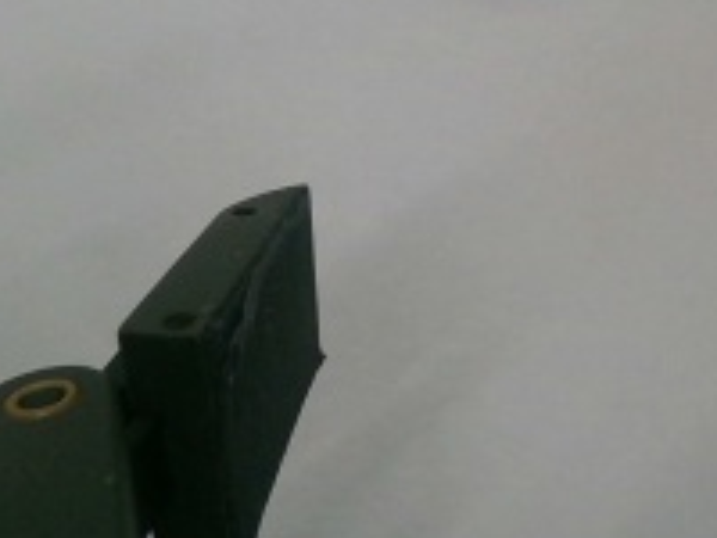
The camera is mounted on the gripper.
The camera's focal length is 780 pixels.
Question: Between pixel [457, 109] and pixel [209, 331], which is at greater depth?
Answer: pixel [457, 109]

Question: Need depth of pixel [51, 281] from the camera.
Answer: approx. 169 millimetres

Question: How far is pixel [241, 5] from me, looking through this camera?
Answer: approx. 212 millimetres

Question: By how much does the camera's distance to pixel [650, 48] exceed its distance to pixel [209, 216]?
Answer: approx. 54 millimetres

